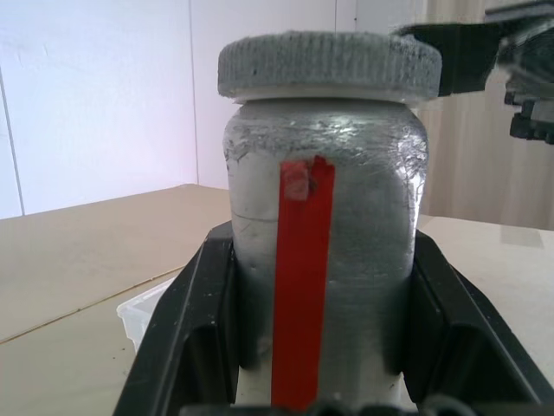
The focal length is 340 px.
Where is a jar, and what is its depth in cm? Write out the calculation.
Location: (325, 286)
Endpoints: (329, 33), (329, 399)
Apparent size = 399 - 33 = 366 px
Physical size ~ 6.9 cm
Distance = focal length * physical size / apparent size = 340 * 6.9 / 366 = 6.4 cm
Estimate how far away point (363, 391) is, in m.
0.071
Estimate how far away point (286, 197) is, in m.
0.061
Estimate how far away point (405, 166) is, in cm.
6.2
